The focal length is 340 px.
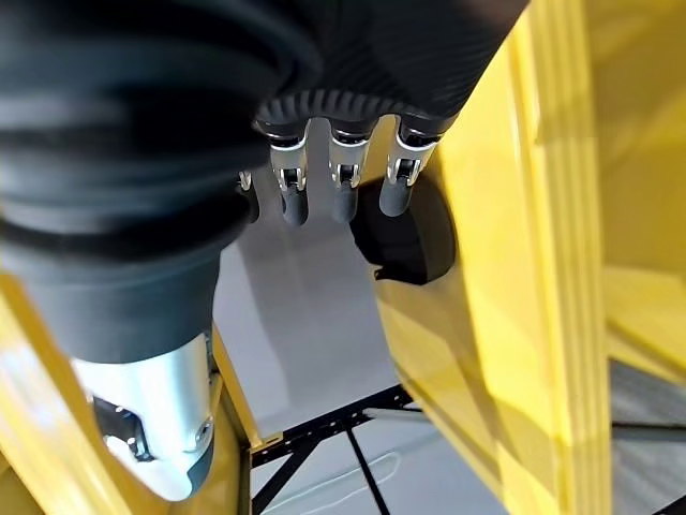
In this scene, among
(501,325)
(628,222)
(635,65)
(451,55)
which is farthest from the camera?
(628,222)

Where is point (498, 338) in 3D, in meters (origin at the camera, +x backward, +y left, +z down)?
(-0.309, -0.157, 0.059)

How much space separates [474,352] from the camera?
0.36 metres

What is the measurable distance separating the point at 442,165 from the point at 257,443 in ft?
2.04

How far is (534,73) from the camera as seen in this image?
19.0cm

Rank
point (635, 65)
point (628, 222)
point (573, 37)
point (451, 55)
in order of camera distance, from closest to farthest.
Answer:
point (451, 55)
point (573, 37)
point (635, 65)
point (628, 222)

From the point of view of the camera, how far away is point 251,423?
0.68 metres

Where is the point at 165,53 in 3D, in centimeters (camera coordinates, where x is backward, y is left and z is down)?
(-4.2, 2.0, -2.7)

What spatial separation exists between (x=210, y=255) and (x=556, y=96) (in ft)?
0.75

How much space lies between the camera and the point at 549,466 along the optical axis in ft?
0.97

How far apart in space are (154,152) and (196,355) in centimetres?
4.1

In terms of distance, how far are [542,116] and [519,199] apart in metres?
0.05

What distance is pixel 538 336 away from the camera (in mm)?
252

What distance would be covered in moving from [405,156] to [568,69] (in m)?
0.14

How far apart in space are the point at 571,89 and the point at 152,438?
0.26 metres

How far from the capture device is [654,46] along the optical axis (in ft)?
1.27

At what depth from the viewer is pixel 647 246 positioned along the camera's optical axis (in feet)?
1.57

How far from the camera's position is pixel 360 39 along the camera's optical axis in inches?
2.47

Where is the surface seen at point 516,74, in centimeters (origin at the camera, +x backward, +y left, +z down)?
(-19.6, -11.0, -11.6)

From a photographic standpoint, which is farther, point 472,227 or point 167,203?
point 472,227

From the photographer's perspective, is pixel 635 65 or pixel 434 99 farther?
pixel 635 65

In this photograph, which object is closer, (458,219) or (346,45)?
(346,45)

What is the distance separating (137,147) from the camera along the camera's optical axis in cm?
4.5
